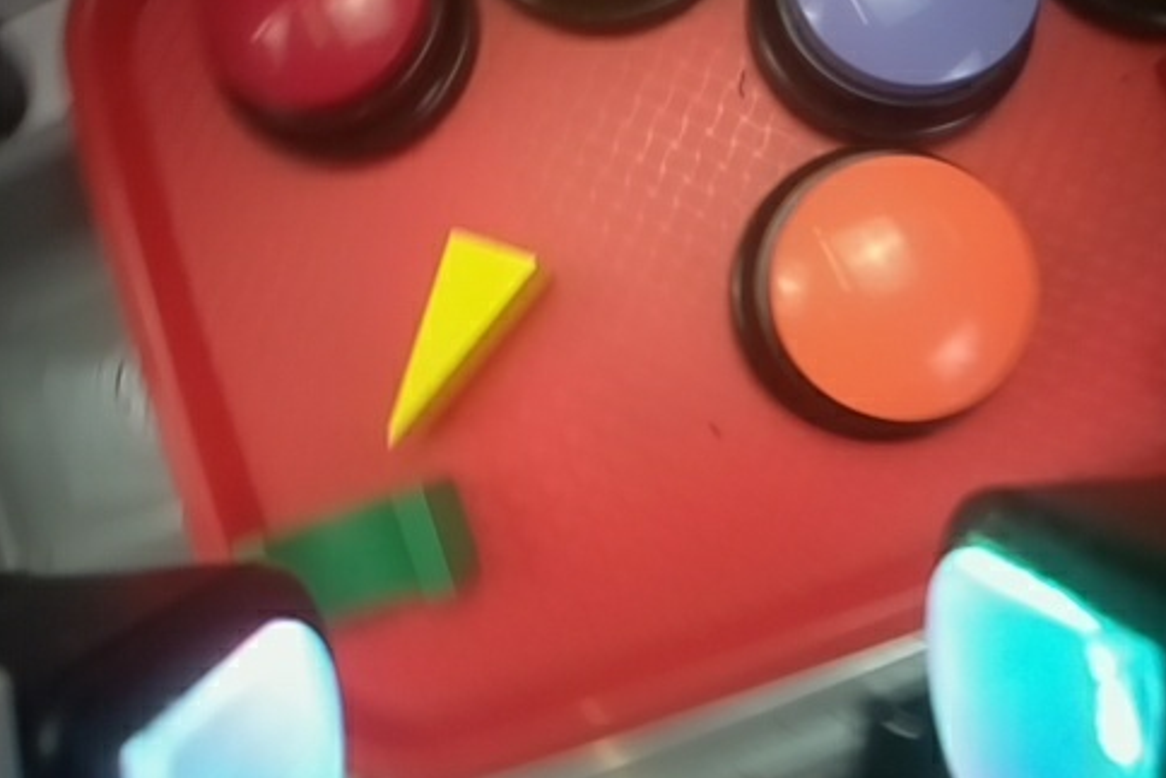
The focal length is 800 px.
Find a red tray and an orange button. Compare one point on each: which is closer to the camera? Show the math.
Red tray: pixel (690, 547), depth ≈ 23.6 cm
Orange button: pixel (892, 270), depth ≈ 20.8 cm
Depths: 20.8 < 23.6
Closer: orange button
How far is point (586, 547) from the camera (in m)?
0.237
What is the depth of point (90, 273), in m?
0.275
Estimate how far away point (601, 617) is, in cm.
23.6
